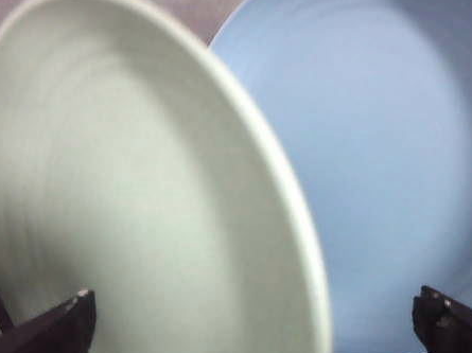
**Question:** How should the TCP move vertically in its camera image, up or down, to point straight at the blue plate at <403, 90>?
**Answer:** up

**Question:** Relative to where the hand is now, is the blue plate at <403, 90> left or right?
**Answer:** right

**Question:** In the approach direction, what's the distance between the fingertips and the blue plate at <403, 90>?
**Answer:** ~126 millimeters

